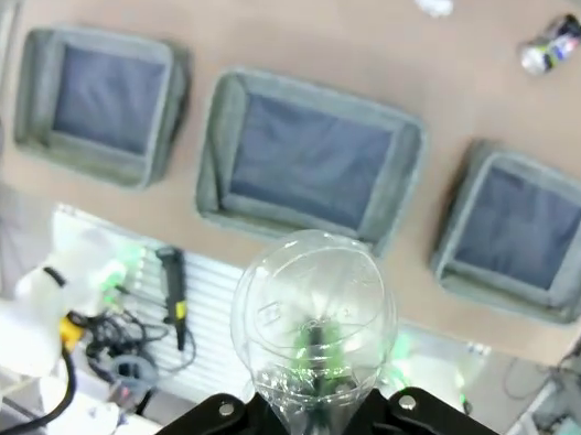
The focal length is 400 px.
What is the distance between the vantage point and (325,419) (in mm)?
91

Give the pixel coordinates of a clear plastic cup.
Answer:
(314, 314)

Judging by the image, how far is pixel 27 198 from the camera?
175.4 centimetres

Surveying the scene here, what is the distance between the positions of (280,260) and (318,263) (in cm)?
1.2

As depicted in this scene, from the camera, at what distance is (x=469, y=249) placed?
0.599 m

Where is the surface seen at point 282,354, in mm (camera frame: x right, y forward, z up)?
(-2, 108, -38)

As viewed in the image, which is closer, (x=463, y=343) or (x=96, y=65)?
(x=96, y=65)

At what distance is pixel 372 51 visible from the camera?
21.09 inches

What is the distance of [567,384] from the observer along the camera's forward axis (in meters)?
1.467

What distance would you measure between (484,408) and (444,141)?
5.680 feet

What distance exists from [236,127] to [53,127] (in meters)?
0.352

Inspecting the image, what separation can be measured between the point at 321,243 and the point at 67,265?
0.759 m

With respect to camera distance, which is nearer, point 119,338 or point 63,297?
point 63,297

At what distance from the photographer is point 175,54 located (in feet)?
1.678

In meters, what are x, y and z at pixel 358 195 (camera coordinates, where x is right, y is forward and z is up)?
(0.102, 0.601, 0.034)

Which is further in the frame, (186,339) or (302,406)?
(186,339)

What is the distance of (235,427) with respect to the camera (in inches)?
3.76

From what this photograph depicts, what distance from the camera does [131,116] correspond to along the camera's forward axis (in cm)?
60.9
